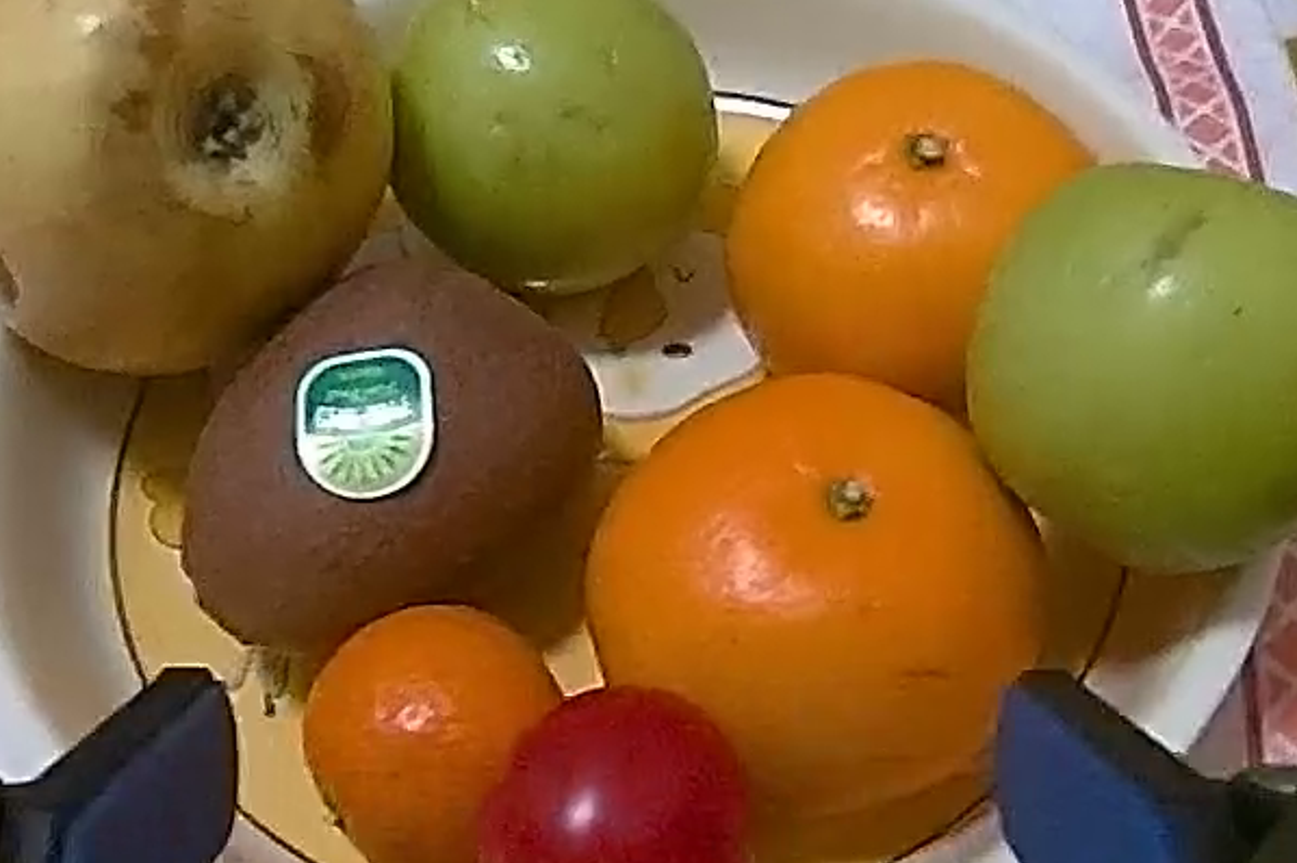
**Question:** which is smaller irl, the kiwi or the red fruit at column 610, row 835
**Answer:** red fruit

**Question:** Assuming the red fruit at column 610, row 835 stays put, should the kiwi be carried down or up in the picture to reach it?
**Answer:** down

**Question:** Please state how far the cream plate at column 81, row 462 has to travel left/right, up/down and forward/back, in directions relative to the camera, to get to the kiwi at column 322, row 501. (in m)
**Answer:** right: 0.047, down: 0.001, back: 0.042

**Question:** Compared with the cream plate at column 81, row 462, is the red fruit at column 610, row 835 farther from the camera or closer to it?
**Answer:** closer

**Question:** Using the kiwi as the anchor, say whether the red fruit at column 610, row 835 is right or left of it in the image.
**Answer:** right

